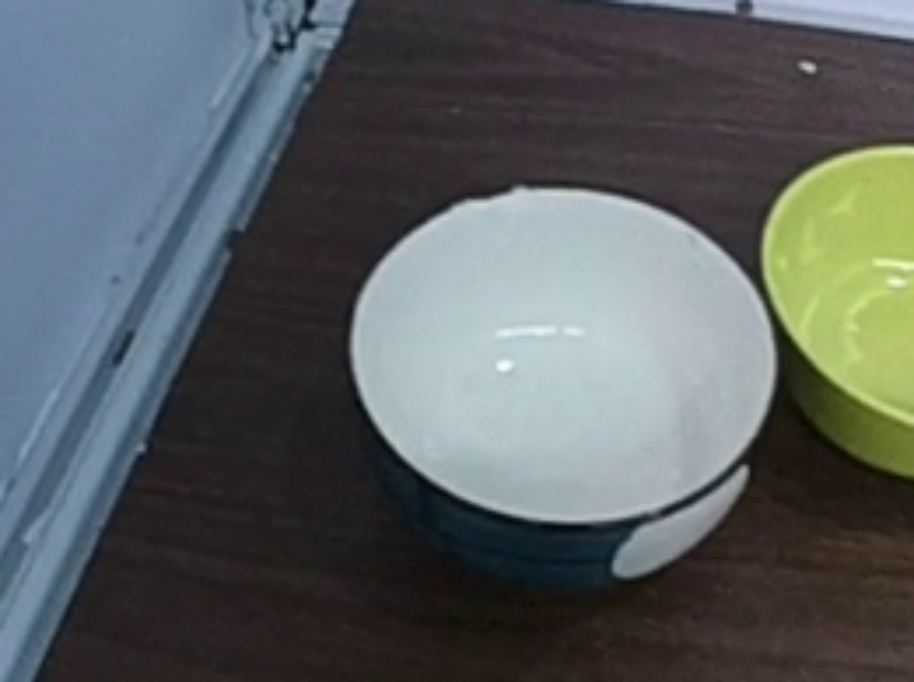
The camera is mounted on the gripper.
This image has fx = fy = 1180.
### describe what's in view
Two empty bowls, one white inside with a dark blue outside and one yellow-green and partly cut off, sit on a dark brown wood-look surface beside a pale blue-grey panel.

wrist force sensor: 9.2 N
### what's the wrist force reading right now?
9.2 N

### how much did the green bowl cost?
Can't tell from a photo.

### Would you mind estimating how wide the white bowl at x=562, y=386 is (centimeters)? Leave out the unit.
10.8

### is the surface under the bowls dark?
Yes, it's a dark brown.

